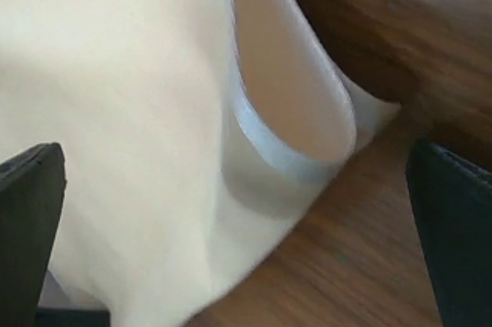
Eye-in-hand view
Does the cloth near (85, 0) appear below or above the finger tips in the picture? Above.
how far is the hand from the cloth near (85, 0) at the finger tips Roughly 11.2 centimetres.
